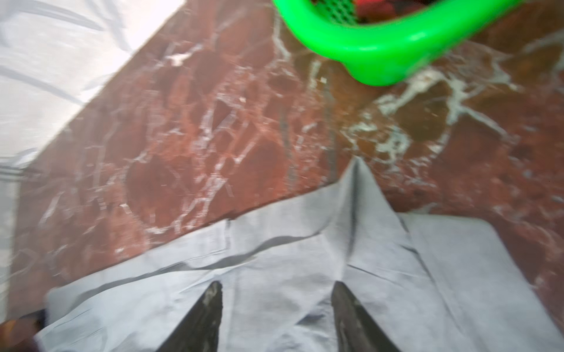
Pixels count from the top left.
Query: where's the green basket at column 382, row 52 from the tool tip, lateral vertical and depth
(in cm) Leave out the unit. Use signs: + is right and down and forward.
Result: (5.4, -9.5, 4.9)
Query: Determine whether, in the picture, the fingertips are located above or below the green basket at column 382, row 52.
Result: below
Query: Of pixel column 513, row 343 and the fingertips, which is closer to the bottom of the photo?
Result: pixel column 513, row 343
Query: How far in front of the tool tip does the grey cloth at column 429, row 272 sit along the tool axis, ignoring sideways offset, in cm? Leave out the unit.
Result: 3.0
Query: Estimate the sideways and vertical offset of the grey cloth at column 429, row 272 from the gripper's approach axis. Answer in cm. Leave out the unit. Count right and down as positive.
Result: (10.7, 2.7)
